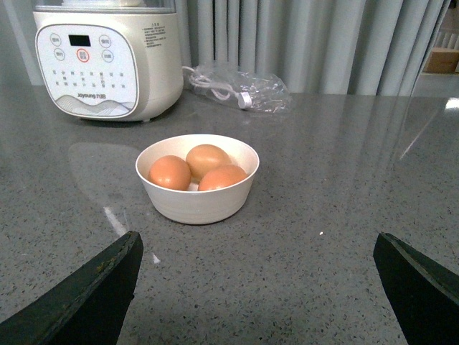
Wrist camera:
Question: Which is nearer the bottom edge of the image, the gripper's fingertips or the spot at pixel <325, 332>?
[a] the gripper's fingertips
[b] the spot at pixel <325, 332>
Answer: [b]

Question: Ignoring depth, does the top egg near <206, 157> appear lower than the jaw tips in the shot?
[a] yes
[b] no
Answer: [b]

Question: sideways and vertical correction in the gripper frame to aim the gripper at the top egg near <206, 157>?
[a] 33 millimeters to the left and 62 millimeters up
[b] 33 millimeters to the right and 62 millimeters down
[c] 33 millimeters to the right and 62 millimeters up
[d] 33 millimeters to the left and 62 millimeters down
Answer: [d]

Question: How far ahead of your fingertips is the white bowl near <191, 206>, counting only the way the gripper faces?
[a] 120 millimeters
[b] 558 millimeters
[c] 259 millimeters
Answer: [a]

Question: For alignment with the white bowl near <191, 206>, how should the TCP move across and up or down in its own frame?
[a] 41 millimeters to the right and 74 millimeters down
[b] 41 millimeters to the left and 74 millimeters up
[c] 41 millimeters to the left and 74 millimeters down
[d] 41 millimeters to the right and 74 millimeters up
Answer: [c]

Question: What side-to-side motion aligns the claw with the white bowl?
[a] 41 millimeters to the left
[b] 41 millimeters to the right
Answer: [a]

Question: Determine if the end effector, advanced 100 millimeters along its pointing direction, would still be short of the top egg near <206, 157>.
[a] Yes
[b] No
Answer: [a]

